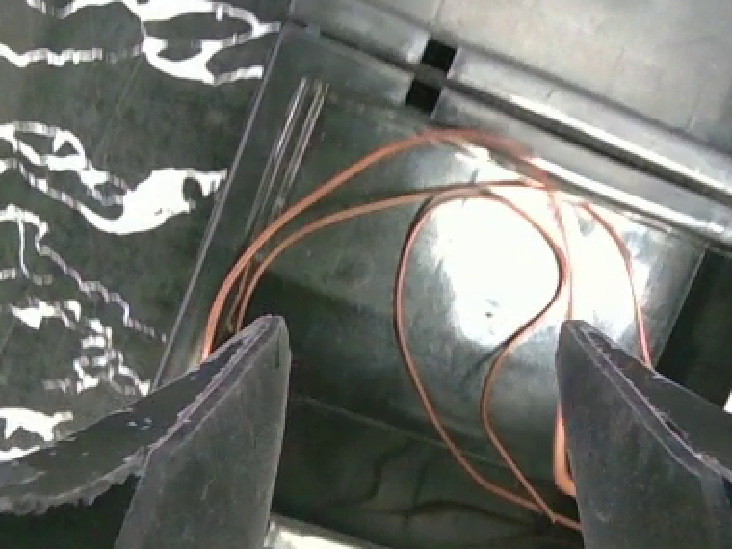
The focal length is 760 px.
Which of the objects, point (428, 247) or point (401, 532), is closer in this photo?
point (401, 532)

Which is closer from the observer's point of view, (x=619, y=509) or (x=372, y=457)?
(x=619, y=509)

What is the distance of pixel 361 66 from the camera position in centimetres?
16.7

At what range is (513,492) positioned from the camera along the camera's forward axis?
9.94 inches

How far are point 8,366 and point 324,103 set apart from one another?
0.136m

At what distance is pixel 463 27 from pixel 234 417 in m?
0.170

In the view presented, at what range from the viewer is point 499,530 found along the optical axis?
0.224 meters

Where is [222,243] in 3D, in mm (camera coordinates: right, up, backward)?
(-32, 7, -175)

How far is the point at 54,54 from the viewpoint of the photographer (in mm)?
241

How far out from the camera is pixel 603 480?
0.111 m

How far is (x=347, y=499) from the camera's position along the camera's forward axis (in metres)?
0.215

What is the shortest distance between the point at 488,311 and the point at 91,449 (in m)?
0.185

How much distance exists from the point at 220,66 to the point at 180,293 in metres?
0.075

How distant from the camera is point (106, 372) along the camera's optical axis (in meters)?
0.261

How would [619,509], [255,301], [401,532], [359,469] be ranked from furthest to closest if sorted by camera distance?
1. [255,301]
2. [359,469]
3. [401,532]
4. [619,509]

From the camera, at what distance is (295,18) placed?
6.46 inches

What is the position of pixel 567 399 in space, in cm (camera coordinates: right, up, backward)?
(3.7, -2.3, -13.9)

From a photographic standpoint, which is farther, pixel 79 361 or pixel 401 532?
pixel 79 361

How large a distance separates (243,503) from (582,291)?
0.172 metres

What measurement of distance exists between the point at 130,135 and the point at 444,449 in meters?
0.148

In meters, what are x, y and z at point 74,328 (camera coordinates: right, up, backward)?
(-0.096, -0.018, -0.258)

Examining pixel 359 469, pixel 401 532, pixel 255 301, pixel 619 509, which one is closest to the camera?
pixel 619 509

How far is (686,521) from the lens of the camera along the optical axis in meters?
0.075
